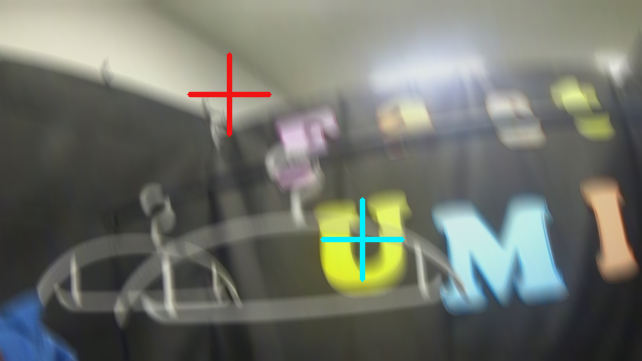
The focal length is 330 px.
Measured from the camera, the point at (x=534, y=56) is 2.33 m away.
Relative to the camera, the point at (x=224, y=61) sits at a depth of 2.63 m.
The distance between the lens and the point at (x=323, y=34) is 2.39 m.
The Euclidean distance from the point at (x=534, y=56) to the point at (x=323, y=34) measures 1.95 m.
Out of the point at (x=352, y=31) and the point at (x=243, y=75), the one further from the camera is the point at (x=243, y=75).
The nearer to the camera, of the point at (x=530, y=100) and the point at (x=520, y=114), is the point at (x=520, y=114).
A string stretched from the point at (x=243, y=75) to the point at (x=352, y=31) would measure 1.11 m.
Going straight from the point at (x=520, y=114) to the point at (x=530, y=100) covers 0.92 m.
